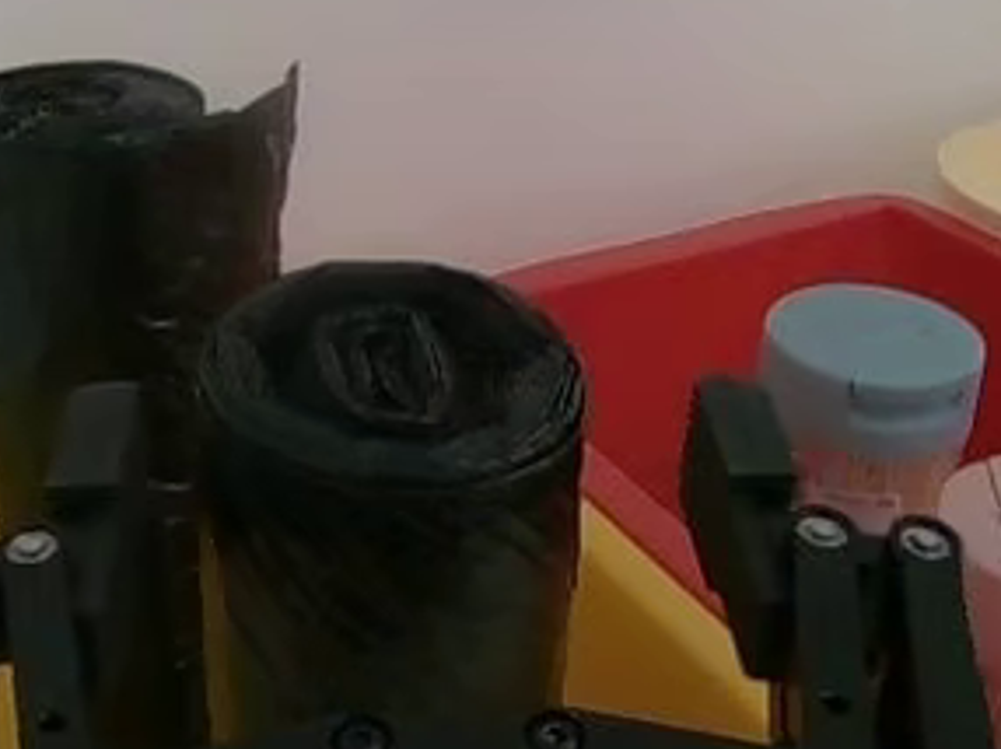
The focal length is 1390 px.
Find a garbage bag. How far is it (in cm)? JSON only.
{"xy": [393, 407], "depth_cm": 14.4}
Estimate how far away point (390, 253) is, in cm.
43.4
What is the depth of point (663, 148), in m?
0.464
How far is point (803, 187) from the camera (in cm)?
50.2
